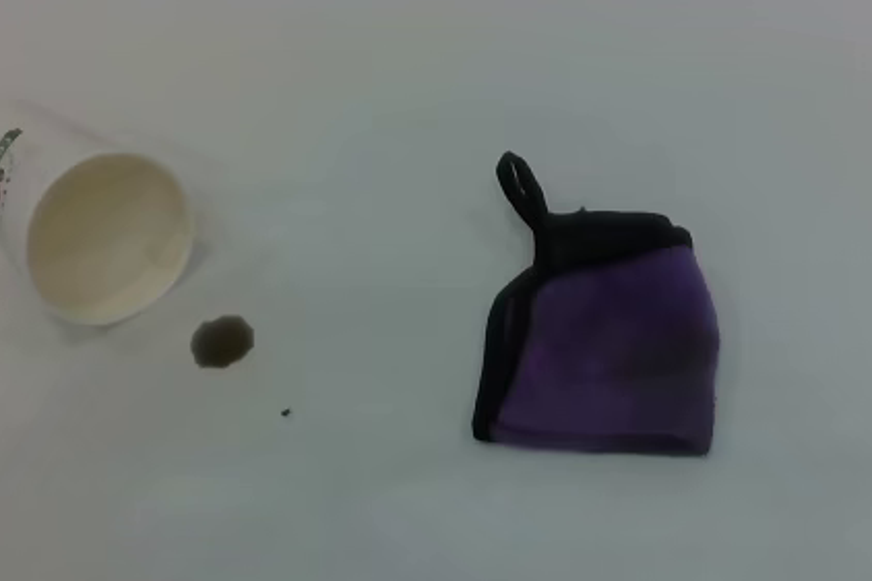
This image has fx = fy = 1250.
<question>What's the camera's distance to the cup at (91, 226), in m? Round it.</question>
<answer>0.64</answer>
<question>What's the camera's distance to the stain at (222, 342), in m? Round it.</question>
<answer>0.62</answer>
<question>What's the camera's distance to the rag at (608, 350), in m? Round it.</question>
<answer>0.57</answer>
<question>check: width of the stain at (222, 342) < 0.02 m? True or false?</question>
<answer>false</answer>
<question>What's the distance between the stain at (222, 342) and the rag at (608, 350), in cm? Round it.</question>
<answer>19</answer>
